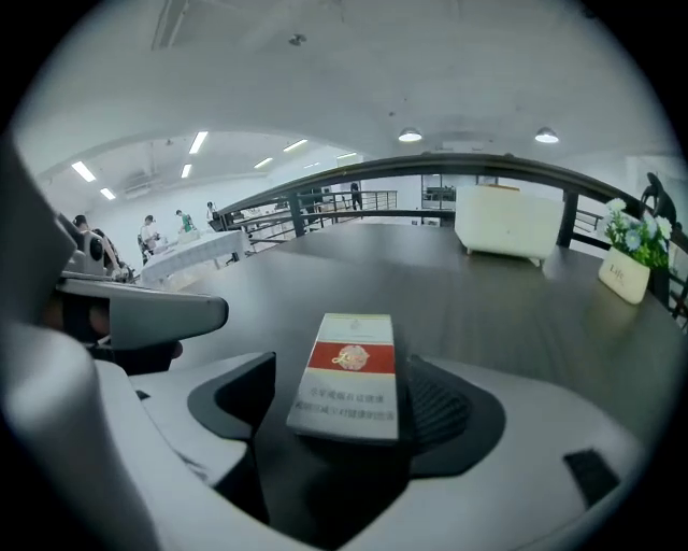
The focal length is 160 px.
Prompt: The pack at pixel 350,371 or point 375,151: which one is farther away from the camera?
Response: point 375,151

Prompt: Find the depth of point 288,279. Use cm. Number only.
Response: 28.5

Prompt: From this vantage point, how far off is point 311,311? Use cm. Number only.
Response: 19.8

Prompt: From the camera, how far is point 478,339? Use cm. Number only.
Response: 12.5

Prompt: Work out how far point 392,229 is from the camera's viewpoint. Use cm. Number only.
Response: 54.2

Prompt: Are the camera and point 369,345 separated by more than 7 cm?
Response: yes

